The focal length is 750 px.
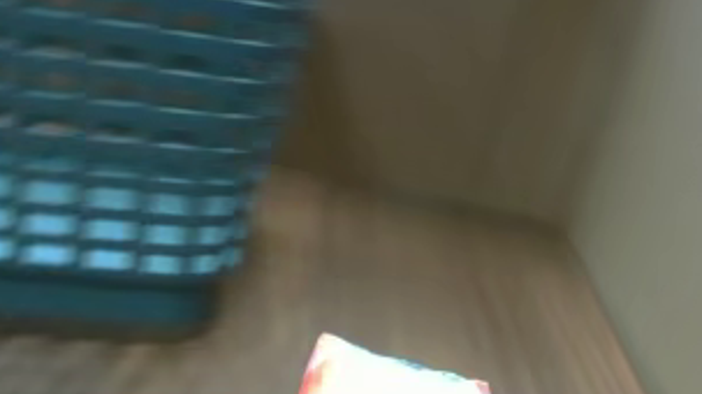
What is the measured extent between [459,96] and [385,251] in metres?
0.226

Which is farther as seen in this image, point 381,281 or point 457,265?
point 457,265

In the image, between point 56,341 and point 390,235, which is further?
point 390,235

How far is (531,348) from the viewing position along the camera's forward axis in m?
0.608

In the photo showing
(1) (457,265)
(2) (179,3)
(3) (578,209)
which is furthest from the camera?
(3) (578,209)

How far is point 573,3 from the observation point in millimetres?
801

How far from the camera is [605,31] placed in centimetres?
80.7

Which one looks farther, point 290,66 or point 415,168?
point 415,168

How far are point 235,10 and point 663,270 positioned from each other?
0.406 m

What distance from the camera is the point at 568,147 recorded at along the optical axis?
85.3 cm

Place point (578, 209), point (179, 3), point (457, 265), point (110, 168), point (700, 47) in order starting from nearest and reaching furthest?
point (179, 3)
point (110, 168)
point (700, 47)
point (457, 265)
point (578, 209)

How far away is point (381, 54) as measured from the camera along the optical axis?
0.838 metres

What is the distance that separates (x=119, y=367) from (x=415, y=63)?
0.494 meters

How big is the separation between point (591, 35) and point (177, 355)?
562 millimetres

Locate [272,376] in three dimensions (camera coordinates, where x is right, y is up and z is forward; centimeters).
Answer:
(-5.3, -12.1, 50.0)

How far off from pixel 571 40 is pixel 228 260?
482 mm

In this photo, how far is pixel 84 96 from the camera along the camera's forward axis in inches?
17.06

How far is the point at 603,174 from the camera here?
0.793 metres

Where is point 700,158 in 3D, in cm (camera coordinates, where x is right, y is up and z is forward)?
(27.8, 3.0, 59.0)

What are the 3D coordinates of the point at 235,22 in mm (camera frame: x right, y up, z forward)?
(-64, 97, 427)

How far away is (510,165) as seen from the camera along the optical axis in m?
0.867

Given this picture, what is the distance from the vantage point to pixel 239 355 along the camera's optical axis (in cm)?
51.2

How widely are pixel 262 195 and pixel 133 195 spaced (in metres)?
0.314
